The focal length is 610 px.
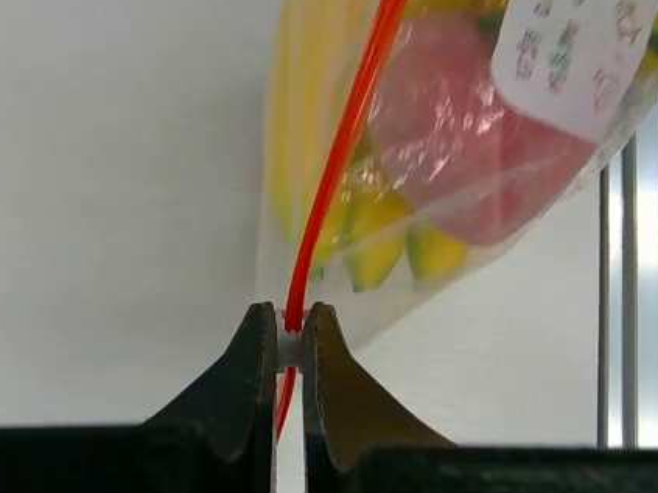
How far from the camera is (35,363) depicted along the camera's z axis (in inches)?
12.93

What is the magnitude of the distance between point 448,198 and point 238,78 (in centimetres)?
24.1

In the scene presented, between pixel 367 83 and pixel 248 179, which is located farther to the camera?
pixel 248 179

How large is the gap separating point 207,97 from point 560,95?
255mm

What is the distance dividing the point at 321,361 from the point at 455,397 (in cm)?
27.7

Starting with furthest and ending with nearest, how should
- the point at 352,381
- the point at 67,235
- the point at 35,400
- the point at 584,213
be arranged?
the point at 584,213
the point at 67,235
the point at 35,400
the point at 352,381

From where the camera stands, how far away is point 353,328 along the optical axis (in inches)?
13.86

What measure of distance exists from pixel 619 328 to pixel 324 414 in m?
0.35

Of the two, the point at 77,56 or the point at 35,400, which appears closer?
the point at 35,400

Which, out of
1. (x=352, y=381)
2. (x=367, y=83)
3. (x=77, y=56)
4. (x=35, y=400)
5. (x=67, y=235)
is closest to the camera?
(x=352, y=381)

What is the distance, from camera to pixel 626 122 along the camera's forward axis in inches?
7.45

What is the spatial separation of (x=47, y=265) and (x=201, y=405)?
293 millimetres

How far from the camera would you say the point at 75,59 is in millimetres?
368

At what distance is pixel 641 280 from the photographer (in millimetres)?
397

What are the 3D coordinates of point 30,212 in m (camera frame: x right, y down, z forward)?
(-0.176, -0.020, 0.345)

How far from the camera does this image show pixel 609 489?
3.3 cm

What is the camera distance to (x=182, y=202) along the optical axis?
36.0 centimetres

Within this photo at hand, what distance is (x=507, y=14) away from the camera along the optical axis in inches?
6.15

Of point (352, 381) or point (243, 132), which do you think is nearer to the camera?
point (352, 381)

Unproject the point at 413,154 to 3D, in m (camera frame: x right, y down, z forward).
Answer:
(0.023, -0.026, 0.171)

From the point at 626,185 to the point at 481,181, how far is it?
277mm

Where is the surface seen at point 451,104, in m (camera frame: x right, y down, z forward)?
(0.033, -0.038, 0.166)

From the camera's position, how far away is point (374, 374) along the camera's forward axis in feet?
1.17
